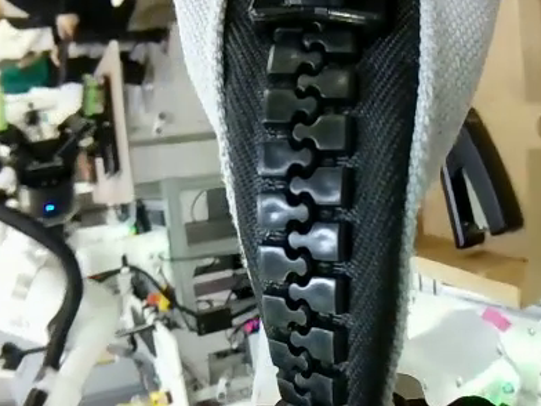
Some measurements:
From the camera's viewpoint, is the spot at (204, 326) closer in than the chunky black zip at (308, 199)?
No
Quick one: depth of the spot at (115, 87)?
184.2 centimetres, roughly.
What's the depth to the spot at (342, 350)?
7.3 centimetres or so.
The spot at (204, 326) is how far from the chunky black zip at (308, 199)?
I get 193.8 centimetres.
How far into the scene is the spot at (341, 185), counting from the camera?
Around 7.0 centimetres.
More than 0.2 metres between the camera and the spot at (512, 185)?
Yes
